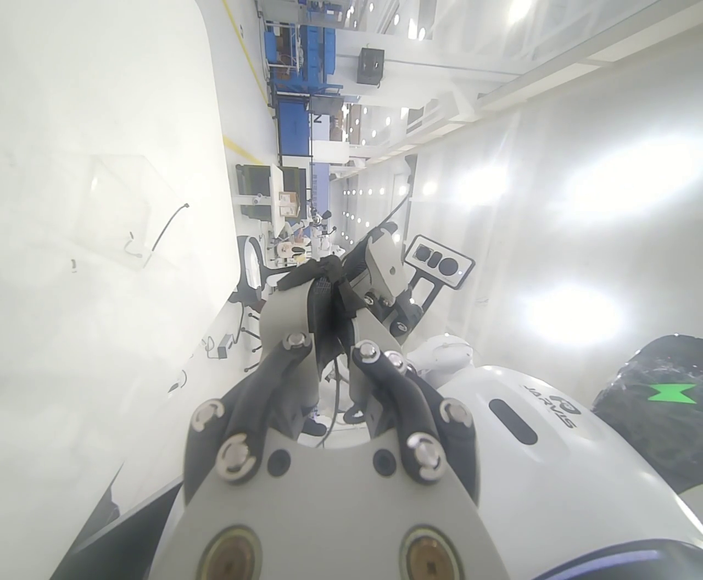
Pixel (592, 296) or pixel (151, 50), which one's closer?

Pixel (151, 50) is nearer the lens.

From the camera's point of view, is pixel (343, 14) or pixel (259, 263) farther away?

Pixel (343, 14) sits farther back.

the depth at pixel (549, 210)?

Looks like 3.29 m.

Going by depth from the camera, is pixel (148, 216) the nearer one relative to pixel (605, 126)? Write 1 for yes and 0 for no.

1

